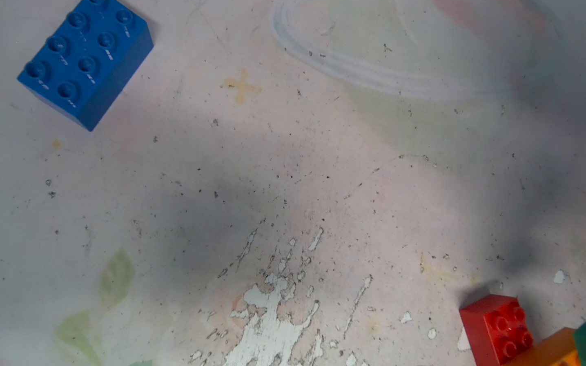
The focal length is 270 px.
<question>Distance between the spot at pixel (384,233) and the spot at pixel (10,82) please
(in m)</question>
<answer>Approximately 0.244m.</answer>
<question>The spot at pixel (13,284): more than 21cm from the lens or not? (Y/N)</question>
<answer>N.</answer>
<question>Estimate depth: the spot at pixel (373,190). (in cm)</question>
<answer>Approximately 19.9cm.</answer>
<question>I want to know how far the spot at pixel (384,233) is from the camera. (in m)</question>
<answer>Approximately 0.195m.</answer>
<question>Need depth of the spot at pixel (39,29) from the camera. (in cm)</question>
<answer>Approximately 16.5cm.</answer>
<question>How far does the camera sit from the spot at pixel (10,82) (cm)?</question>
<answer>Approximately 15.5cm.</answer>
